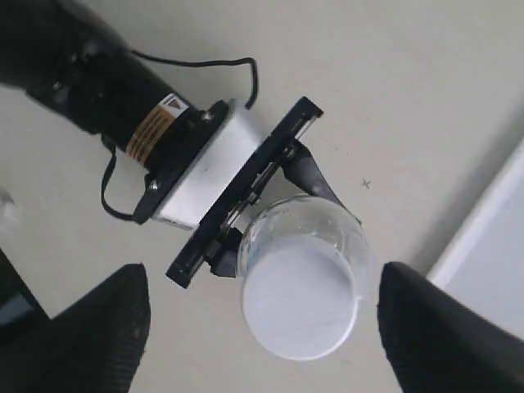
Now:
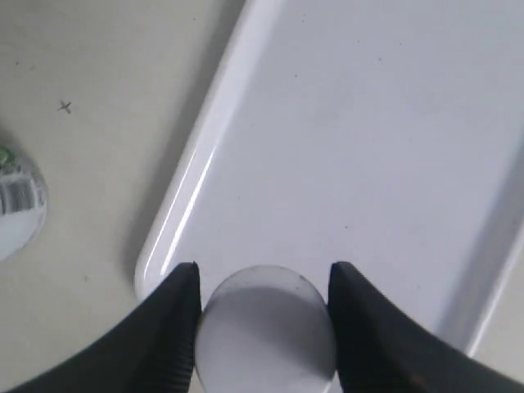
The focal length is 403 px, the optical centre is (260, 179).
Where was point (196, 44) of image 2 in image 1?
[473, 156]
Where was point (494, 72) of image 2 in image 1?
out of view
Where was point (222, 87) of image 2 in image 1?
[488, 189]
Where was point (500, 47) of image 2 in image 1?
out of view
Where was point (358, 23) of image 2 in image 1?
out of view
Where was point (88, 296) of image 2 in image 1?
[360, 314]
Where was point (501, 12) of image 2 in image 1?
out of view
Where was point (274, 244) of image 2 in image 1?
[509, 309]
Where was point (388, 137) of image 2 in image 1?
out of view
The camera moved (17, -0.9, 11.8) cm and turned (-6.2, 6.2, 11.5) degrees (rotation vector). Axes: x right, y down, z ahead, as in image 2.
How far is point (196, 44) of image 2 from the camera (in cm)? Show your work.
Match in image 1: (473, 156)
Lens distortion: small
Without the rotation = (473, 156) rotated by (6.2, -6.2, -11.5) degrees = (411, 78)
Disparity in x = 411 - 196 = 215 px
Pixels from centre = 411 - 260 = 151 px
Depth = (focal length * move right - pixels from centre * move ahead) / disparity = (403 * 17 - 151 * 11.8) / 215 = (6851 - 1781.8) / 215 = 5069.2 / 215 = 23.6 cm
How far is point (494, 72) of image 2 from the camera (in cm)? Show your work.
Match in image 1: out of view, so can't triangulate
Estimated depth ≈ 24.5 cm
